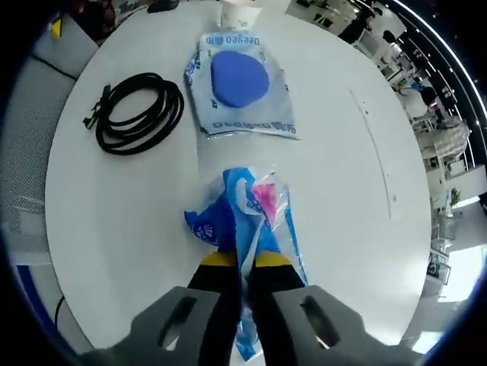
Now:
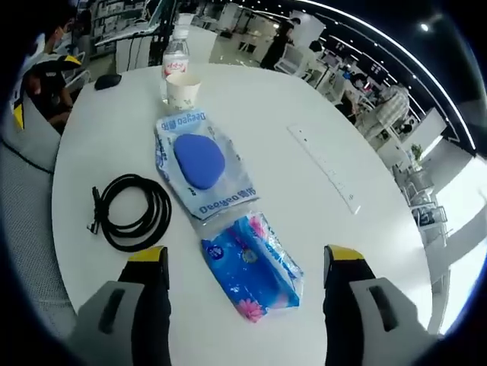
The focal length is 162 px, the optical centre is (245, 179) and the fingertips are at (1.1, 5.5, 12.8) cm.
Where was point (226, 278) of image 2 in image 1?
[201, 221]
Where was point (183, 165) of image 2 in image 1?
[216, 77]
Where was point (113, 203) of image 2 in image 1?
[120, 103]
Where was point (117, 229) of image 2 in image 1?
[111, 126]
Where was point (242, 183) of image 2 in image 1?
[281, 115]
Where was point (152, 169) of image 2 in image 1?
[179, 75]
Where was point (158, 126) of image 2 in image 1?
[202, 39]
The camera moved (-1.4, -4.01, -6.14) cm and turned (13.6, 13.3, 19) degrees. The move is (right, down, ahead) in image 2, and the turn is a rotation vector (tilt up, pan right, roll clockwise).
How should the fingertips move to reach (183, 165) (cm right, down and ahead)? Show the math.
Match in image 1: (216, 77)
Lens distortion: too large to triangulate
Depth ≈ 23.4 cm
Right of the camera ≈ -9.5 cm
Down from the camera ≈ -2.3 cm
Offset = (right, down, depth) - fingertips = (-9.5, -2.3, 23.4) - (1.1, 5.5, 12.8) = (-10.6, -7.8, 10.6) cm
Between the fingers? no
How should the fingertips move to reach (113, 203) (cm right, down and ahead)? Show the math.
Match in image 1: (120, 103)
Lens distortion: too large to triangulate
Depth ≈ 17.1 cm
Right of the camera ≈ -18.9 cm
Down from the camera ≈ 3.3 cm
Offset = (right, down, depth) - fingertips = (-18.9, 3.3, 17.1) - (1.1, 5.5, 12.8) = (-20.0, -2.2, 4.3) cm
Between the fingers? no
